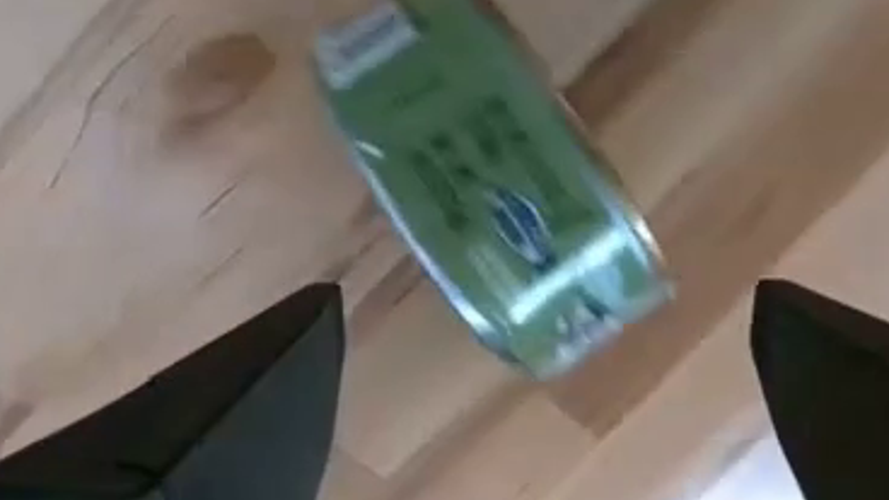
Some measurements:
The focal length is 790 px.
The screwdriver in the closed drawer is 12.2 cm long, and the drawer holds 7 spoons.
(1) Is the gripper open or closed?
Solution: The gripper is open.
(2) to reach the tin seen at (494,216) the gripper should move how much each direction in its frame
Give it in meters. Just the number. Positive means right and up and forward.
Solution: (-0.01, 0.01, 0.02)
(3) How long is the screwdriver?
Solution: 12.2 cm
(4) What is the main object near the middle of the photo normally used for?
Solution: Holding preserved food
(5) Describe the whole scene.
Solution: A green tin with rounded corners and shiny metal edges sits on a light brown wooden surface. Two dark gripper fingers reach in from the lower left and right, spread apart. The picture is slightly blurry, and the wood shows knots and grain.
